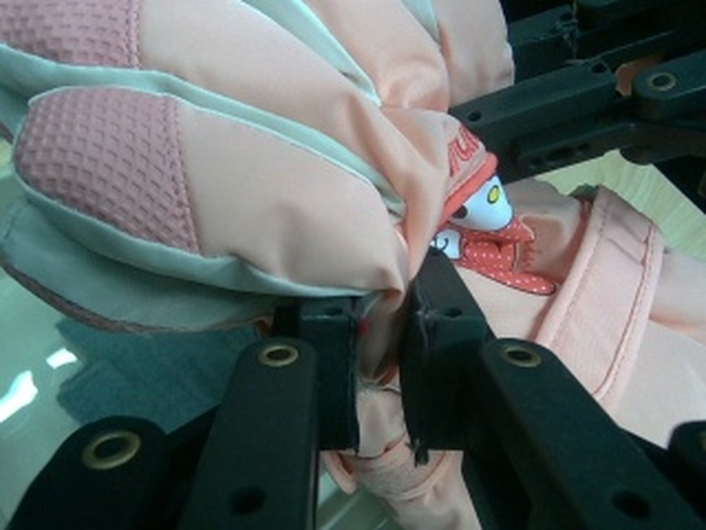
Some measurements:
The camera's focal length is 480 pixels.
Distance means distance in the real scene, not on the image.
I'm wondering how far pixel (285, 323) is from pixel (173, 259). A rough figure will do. 2cm
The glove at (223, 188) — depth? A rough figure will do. 7cm
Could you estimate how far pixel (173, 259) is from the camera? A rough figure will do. 7cm
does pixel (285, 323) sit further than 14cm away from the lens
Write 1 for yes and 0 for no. 0
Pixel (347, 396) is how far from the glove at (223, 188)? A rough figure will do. 4cm
